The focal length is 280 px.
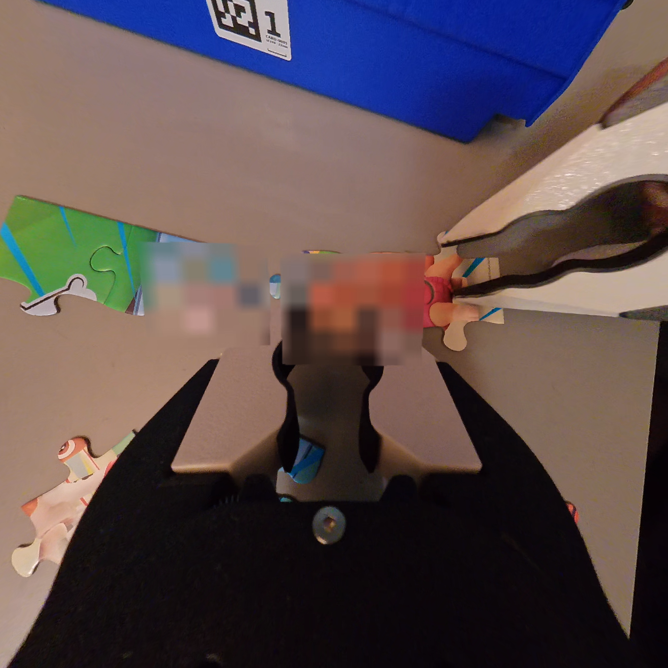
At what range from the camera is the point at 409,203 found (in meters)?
0.17

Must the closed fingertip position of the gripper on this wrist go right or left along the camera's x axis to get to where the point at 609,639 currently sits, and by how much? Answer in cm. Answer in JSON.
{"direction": "right", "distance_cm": 4.1}

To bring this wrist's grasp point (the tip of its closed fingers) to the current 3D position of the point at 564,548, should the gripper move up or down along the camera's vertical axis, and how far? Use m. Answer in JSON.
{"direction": "down", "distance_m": 0.053}

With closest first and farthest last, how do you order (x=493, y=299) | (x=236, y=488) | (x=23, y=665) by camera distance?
(x=23, y=665), (x=236, y=488), (x=493, y=299)

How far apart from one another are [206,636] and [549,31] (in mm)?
199

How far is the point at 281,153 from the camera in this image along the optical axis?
16.2 cm

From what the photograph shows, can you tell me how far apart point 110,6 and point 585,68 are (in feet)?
0.94

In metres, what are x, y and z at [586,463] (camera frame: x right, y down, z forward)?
(0.143, 0.074, 0.159)

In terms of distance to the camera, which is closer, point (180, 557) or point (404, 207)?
point (180, 557)

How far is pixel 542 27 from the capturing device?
0.349 ft

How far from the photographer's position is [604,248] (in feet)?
0.45

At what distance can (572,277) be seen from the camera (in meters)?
0.12

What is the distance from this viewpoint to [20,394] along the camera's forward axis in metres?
0.14

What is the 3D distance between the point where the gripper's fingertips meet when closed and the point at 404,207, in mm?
74

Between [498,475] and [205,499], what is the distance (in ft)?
0.21

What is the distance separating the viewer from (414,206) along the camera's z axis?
166 millimetres

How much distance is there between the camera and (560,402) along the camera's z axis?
16.1cm

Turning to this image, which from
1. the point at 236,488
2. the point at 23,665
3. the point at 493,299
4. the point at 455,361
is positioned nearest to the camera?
the point at 23,665

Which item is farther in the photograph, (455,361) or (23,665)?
(455,361)

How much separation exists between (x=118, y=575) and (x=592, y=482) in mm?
217

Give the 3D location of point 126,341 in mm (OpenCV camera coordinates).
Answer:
(-106, 4, 143)

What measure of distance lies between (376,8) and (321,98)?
0.186 ft

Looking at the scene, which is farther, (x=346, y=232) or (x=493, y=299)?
(x=346, y=232)

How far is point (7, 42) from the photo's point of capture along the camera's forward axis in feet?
0.50

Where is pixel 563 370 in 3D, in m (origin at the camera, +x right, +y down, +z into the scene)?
(0.134, 0.021, 0.163)

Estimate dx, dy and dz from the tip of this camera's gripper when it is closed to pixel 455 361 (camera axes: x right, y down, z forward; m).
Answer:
(0.069, 0.030, 0.006)

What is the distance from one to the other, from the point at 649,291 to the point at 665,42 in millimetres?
232
